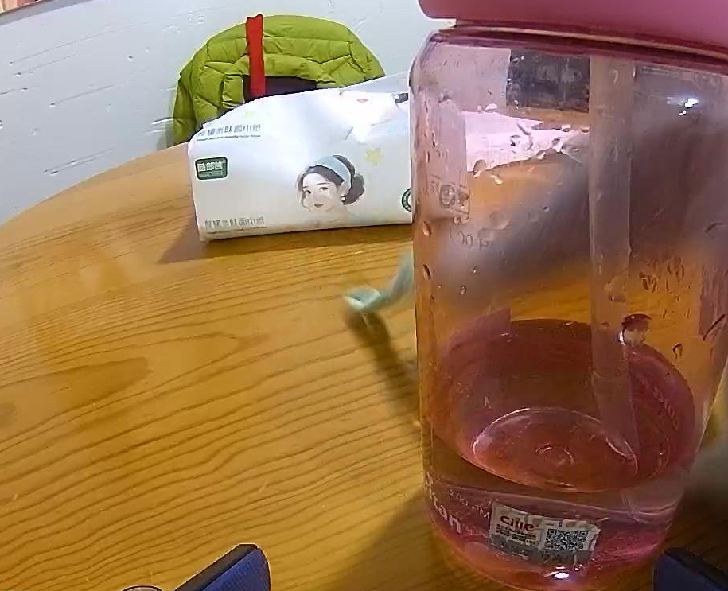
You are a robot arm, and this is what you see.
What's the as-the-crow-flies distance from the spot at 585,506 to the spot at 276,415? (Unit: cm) 12.7 centimetres
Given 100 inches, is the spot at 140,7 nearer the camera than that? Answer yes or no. Yes
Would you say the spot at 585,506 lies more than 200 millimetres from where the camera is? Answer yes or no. No
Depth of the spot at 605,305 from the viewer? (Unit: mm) 90 millimetres
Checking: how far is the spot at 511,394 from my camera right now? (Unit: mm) 105 millimetres
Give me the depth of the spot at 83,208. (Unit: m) 0.497 metres
